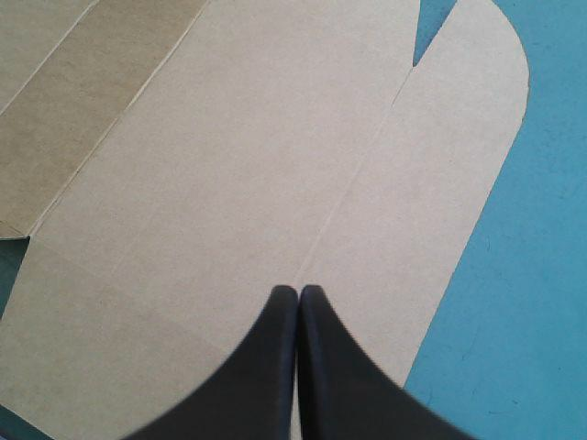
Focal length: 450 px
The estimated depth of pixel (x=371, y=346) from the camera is 12.6 in.
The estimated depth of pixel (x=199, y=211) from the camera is 13.6 in.
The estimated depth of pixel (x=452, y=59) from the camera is 15.6 in.
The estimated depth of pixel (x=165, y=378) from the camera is 12.3 in.
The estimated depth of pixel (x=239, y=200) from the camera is 13.8 in.
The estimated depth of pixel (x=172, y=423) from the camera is 2.4 in.
